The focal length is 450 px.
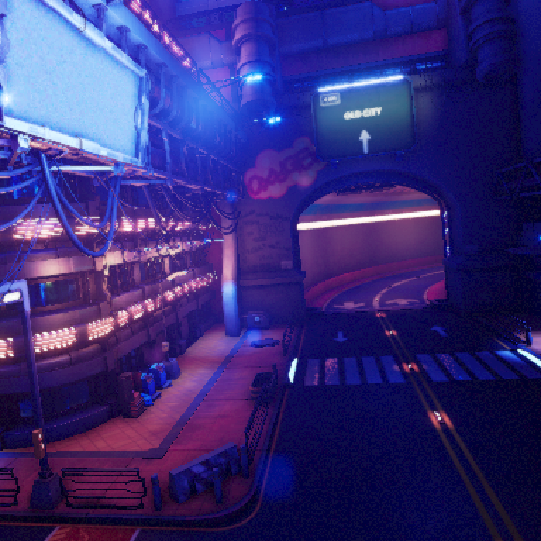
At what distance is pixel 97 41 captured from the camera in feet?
36.6

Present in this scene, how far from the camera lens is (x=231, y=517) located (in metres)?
13.3

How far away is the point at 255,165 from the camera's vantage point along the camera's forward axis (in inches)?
1474

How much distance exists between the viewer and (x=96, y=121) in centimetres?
1178

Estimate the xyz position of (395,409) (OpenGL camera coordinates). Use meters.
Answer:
(5.28, -5.93, -20.02)

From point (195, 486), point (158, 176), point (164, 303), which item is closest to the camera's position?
point (195, 486)

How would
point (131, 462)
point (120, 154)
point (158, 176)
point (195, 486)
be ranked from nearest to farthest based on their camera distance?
point (120, 154) < point (195, 486) < point (131, 462) < point (158, 176)

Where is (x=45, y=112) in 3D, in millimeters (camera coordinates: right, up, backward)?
(-5027, 3543, -9612)

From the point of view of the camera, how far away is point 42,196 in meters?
18.9

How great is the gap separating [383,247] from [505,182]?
3527 centimetres

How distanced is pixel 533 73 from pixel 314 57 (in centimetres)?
1623

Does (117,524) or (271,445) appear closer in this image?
(117,524)

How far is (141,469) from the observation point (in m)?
16.0

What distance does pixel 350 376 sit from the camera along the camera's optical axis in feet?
80.5

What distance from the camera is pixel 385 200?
213 ft

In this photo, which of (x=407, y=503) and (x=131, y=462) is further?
(x=131, y=462)

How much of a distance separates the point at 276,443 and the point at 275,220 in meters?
22.8

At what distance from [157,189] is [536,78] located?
28.3m

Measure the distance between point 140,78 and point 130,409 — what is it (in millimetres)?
14366

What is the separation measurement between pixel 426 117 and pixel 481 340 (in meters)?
17.4

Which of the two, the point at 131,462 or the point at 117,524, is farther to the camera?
the point at 131,462

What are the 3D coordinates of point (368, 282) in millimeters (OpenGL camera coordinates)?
(12524, -1438, -59835)

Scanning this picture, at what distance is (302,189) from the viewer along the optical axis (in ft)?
122
